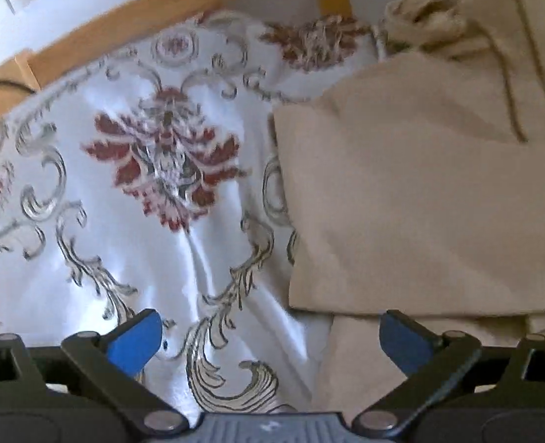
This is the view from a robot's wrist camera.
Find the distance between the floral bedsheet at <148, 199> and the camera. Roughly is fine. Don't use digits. eleven inches
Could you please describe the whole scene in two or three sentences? A beige piece of clothing lies on a shiny white fabric decorated with dark red flowers and silvery scrolls. A wooden rail runs along the upper left edge. A black gripper with blue pads on its fingers is visible at the bottom of the photo.
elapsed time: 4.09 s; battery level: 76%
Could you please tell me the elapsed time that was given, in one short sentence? The elapsed time given is 4.09 s.
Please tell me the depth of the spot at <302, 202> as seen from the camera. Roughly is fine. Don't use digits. eleven inches
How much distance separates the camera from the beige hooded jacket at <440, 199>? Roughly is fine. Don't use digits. ten inches
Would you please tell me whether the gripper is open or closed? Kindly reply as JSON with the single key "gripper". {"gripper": "open"}
